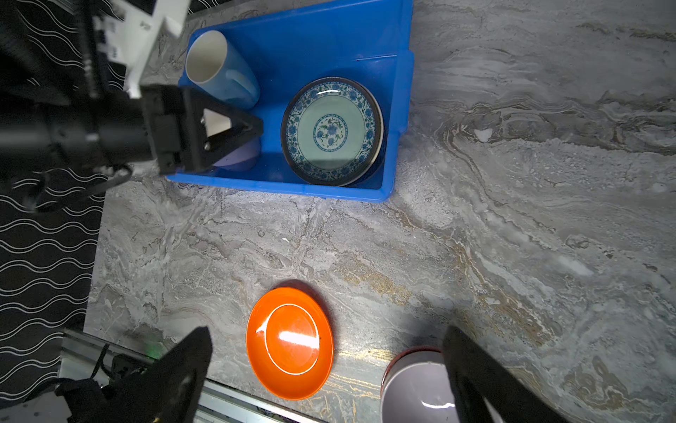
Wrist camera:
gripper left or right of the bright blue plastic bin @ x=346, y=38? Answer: left
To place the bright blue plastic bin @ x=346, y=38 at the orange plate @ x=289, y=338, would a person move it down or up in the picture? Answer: down
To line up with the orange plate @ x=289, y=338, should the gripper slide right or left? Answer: left
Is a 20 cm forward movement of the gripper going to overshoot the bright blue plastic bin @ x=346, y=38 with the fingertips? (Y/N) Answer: N
